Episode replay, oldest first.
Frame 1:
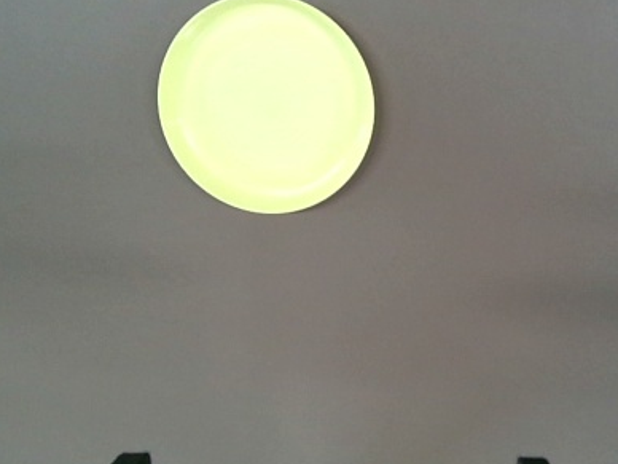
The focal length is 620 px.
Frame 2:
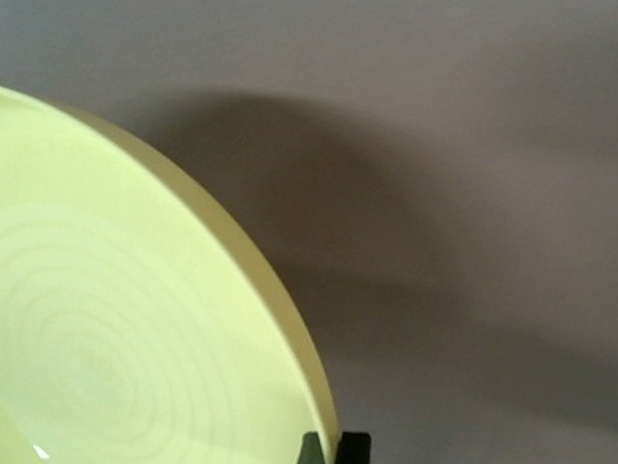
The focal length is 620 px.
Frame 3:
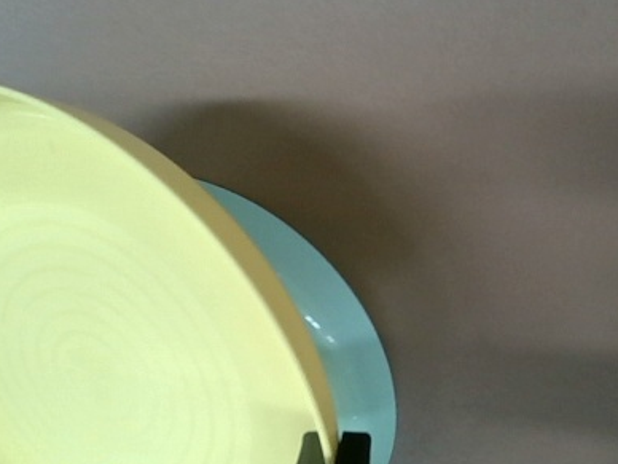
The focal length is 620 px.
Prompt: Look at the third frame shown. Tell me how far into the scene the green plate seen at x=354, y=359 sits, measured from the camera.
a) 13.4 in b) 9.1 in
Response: b) 9.1 in

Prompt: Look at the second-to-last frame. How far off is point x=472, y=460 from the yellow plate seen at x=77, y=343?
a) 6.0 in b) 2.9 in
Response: a) 6.0 in

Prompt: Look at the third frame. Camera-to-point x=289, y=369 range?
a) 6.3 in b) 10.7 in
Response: a) 6.3 in

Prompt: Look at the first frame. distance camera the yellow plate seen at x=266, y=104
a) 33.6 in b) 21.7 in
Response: b) 21.7 in

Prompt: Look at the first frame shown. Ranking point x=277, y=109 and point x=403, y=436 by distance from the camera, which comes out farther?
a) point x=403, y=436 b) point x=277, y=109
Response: a) point x=403, y=436

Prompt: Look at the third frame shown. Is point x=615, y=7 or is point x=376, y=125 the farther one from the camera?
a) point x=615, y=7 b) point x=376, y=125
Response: b) point x=376, y=125

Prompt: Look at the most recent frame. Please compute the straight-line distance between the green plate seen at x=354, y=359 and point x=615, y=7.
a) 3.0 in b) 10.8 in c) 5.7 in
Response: c) 5.7 in

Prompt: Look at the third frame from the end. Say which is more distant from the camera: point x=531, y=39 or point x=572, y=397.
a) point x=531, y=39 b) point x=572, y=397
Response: b) point x=572, y=397

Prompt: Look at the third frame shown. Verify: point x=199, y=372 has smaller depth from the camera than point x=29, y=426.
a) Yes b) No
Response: a) Yes

